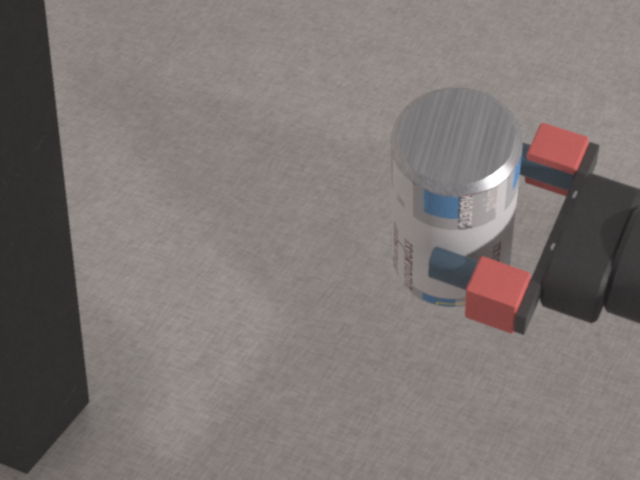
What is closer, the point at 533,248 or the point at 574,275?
the point at 574,275

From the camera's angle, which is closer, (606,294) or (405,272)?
(606,294)

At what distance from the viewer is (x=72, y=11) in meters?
2.718

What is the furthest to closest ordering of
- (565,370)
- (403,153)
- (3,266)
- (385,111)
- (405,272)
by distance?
(385,111) > (565,370) > (3,266) > (405,272) > (403,153)

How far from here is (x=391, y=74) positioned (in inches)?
101.56

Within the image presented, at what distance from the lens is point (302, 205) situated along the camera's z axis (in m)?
2.322

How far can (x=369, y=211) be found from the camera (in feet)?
7.585

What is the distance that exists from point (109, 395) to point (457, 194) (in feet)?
4.150

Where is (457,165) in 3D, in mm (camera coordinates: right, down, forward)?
(68, -37, 827)

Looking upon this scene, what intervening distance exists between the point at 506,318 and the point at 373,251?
4.575ft

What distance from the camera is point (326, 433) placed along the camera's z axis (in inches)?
77.92

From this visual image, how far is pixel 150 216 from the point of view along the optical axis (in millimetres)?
2300

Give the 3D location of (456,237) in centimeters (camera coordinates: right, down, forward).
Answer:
(7.0, -0.1, 85.6)

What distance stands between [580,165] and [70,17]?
6.313ft

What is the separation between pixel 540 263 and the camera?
0.855 m

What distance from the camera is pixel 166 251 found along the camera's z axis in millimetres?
2241

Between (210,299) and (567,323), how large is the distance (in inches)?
18.11

